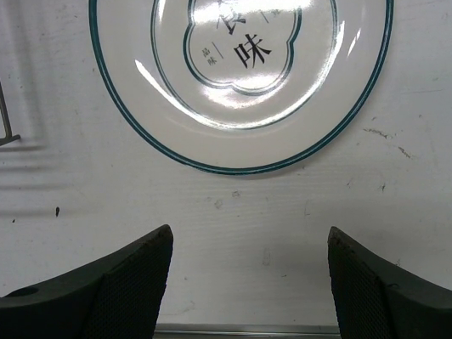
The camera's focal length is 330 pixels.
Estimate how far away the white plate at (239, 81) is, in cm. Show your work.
Actual span: about 16.9 cm
Edges: (104, 81), (375, 81)
Span in the image = 375 - 104 = 271 px
Depth = focal length * actual span / span in the image = 330 * 16.9 / 271 = 20.6 cm
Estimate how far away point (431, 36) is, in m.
0.192
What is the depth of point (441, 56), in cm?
19.4
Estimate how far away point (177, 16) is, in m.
0.207
